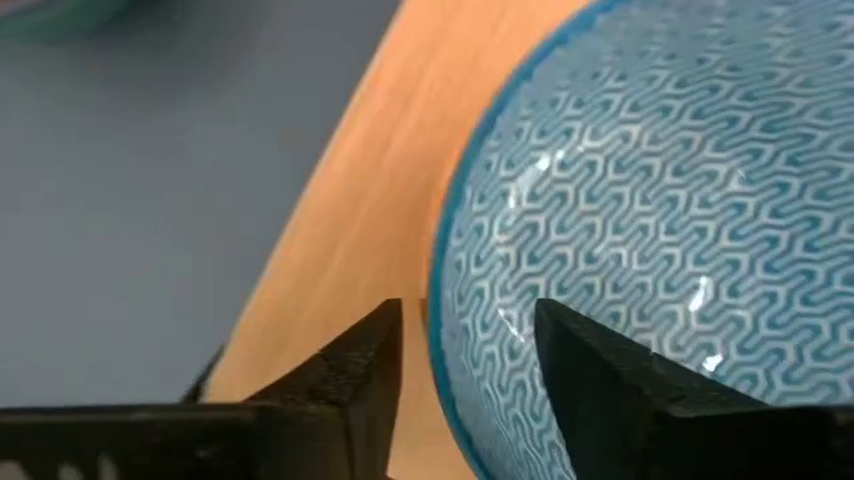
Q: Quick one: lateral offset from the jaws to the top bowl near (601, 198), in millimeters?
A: right by 37
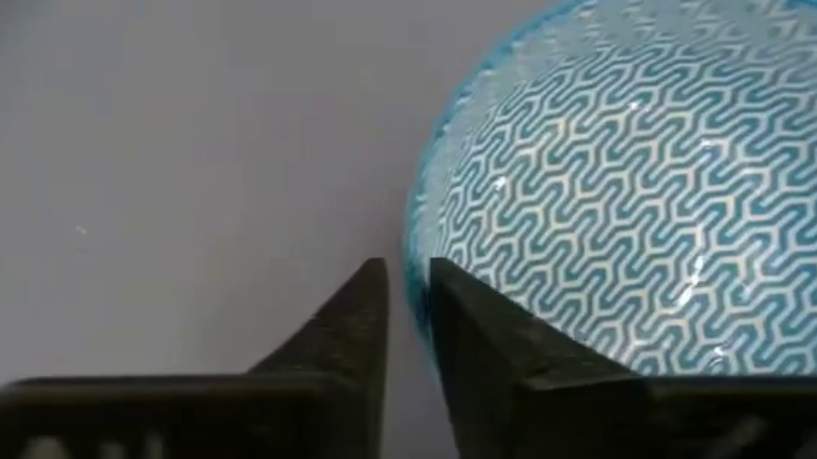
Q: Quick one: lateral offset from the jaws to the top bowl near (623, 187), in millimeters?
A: right by 52
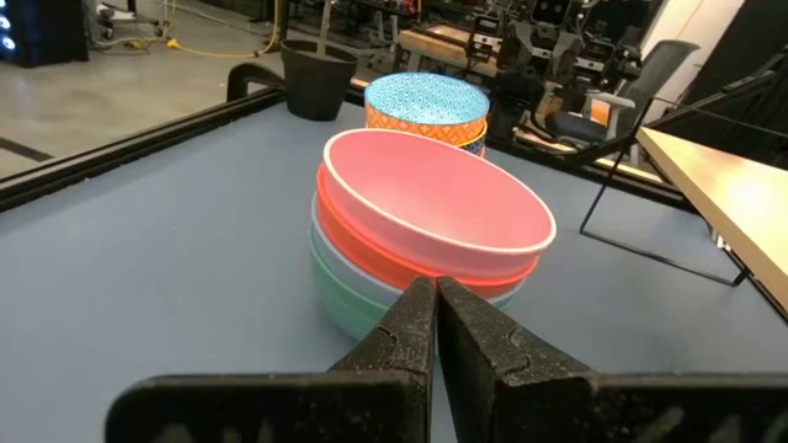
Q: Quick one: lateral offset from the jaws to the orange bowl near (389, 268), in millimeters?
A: left by 14
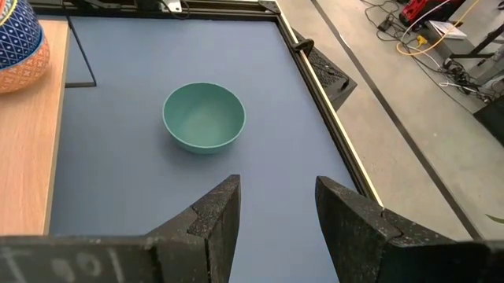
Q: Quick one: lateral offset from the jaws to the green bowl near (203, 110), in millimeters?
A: left by 118
